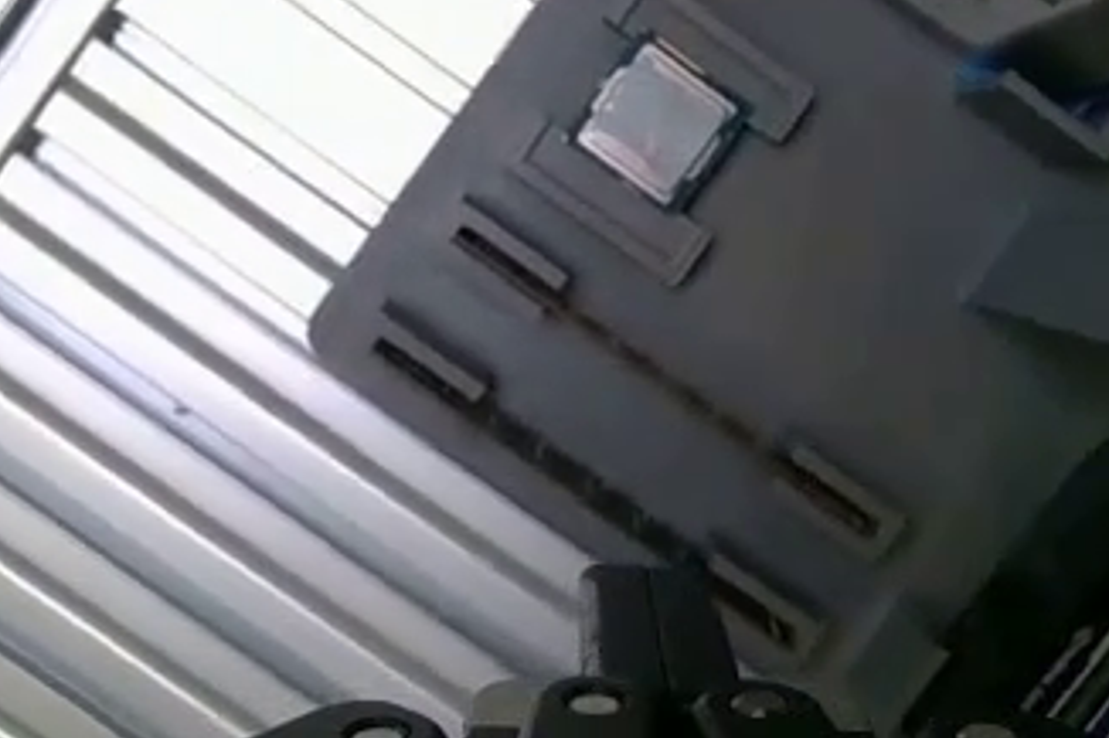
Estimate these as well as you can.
To grasp the square silver processor chip near column 658, row 127, what opening width is needed? Answer in a sentence. -> The width across the square silver processor chip near column 658, row 127 works out to 3.5 centimetres.
